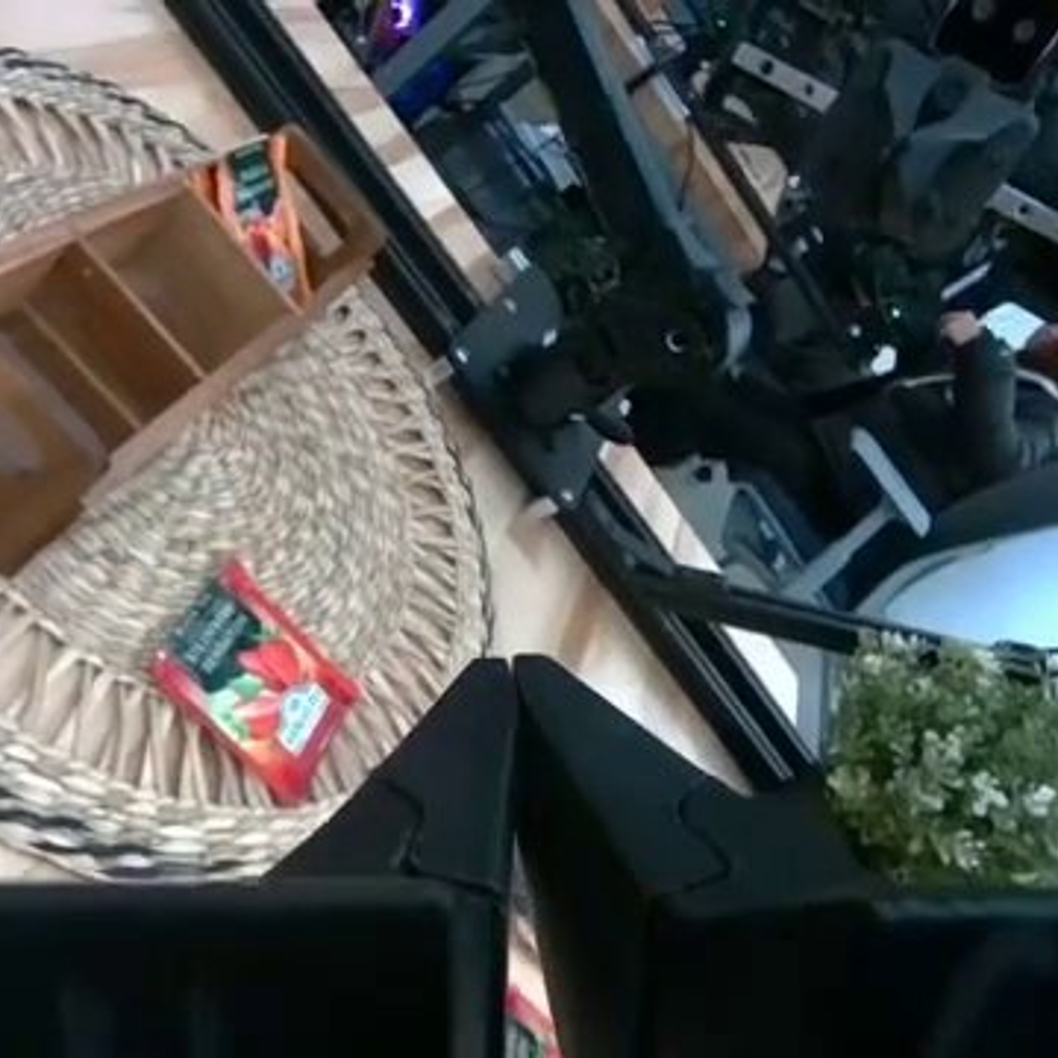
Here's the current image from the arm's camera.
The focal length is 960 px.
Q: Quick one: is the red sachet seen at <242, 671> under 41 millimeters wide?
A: No
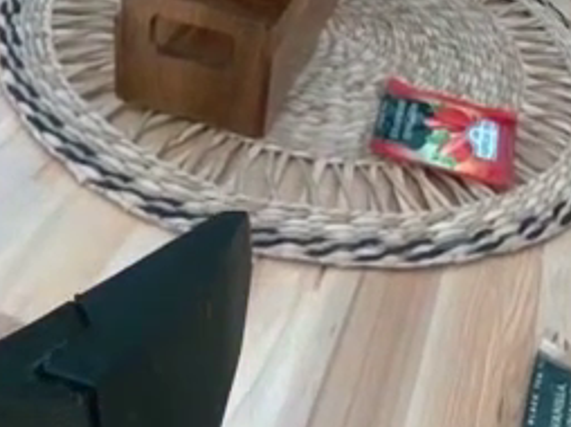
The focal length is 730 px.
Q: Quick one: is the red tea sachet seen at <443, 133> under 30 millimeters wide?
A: No
